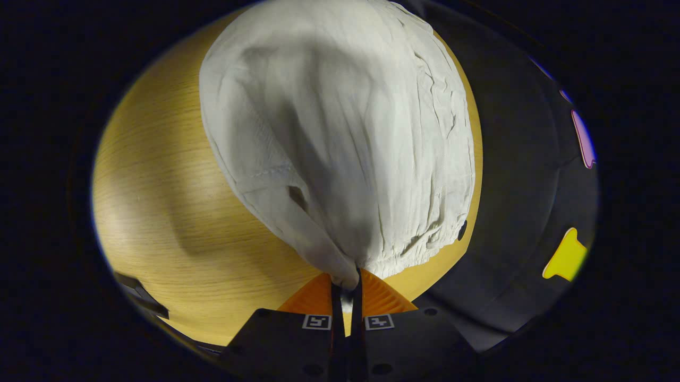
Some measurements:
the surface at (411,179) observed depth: 15.0 cm.
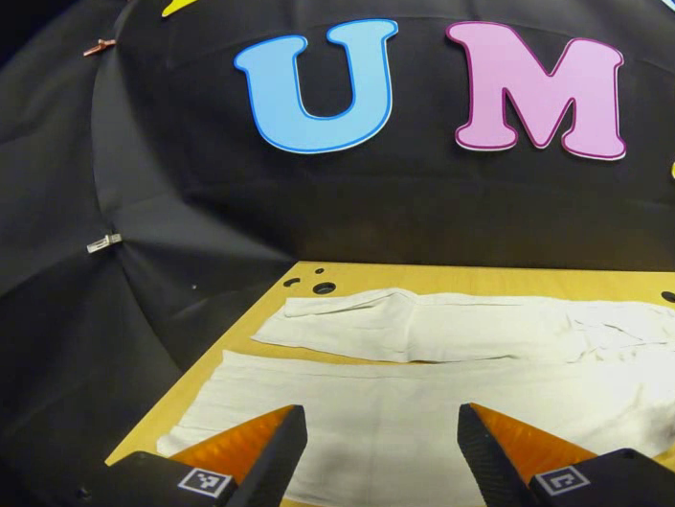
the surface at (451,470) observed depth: 24.4 cm.
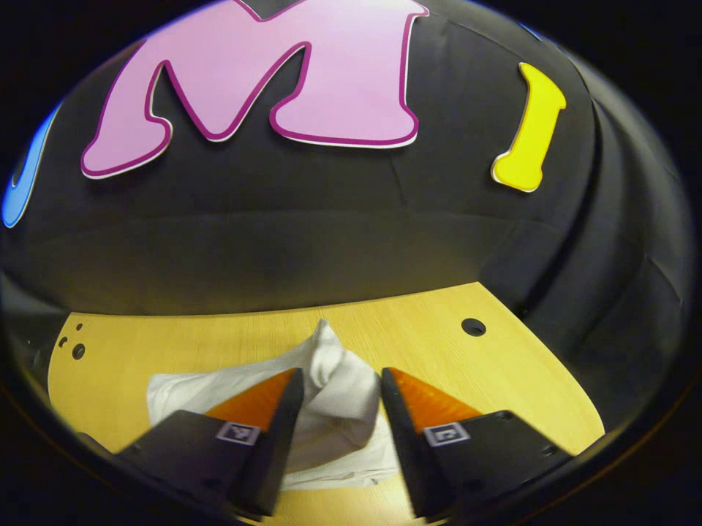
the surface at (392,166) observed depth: 23.2 cm.
